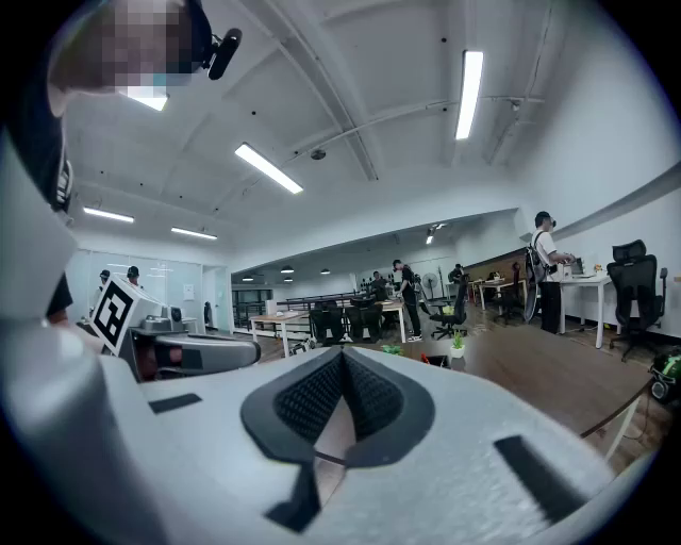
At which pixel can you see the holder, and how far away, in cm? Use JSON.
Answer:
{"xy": [435, 361], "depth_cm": 45.4}

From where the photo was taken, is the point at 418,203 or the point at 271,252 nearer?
the point at 418,203

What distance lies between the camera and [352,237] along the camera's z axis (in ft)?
11.07

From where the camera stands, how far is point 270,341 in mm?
3885

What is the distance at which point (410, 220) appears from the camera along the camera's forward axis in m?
2.89

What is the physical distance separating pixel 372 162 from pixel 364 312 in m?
2.79

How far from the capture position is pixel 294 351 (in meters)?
2.53

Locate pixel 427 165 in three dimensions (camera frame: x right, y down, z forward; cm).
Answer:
(176.4, -213.2, 277.6)

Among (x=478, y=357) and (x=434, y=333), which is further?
(x=434, y=333)

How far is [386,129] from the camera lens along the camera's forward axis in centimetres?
205.4

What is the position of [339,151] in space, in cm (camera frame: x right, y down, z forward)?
(-4.2, -212.0, 254.9)

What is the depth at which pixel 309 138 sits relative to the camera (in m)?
2.27

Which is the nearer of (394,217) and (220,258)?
(394,217)

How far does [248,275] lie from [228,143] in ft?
14.00

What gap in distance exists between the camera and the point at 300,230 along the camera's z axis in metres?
3.97

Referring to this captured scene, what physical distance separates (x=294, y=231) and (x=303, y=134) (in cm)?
234.4

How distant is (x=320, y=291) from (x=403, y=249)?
319.9 centimetres

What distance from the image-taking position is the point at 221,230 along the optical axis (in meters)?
4.82
